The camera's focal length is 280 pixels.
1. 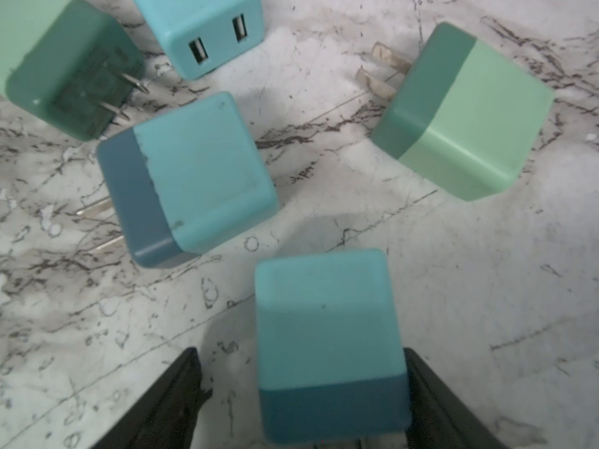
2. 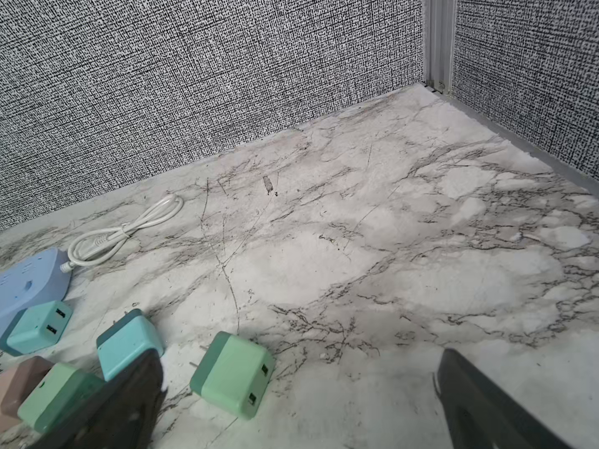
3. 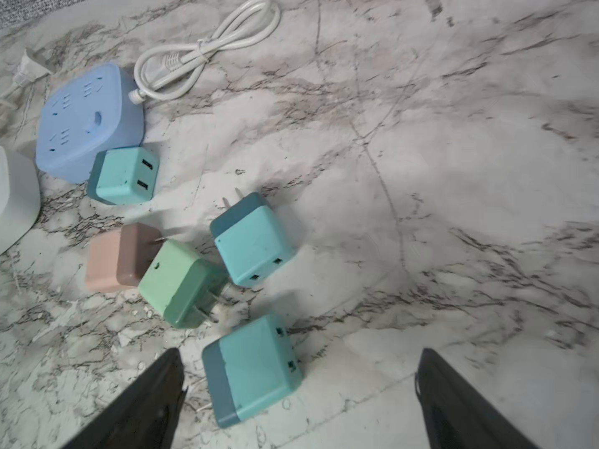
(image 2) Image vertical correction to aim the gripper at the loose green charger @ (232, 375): down
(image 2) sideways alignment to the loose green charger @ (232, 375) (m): 0.046 left
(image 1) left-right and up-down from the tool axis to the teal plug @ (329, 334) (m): 0.008 right, 0.024 up
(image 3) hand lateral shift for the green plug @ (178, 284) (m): 0.077 left
